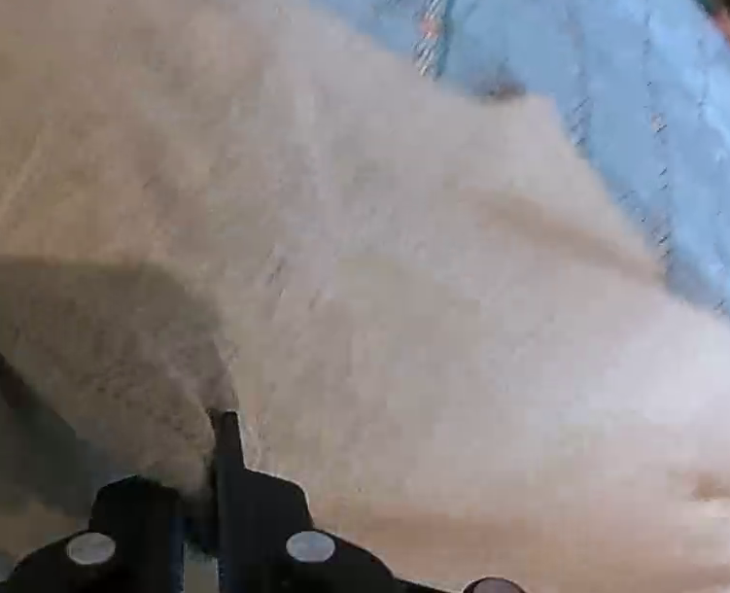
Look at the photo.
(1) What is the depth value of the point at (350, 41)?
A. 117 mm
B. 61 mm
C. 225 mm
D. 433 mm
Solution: C
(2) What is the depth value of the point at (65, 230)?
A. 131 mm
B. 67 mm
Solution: A
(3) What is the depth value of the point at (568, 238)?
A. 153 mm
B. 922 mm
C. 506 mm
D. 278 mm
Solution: D
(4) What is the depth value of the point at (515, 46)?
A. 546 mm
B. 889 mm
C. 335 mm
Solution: C
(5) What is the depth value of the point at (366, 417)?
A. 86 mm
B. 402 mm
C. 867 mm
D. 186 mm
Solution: D
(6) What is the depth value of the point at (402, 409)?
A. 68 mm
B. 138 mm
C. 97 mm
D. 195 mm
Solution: D
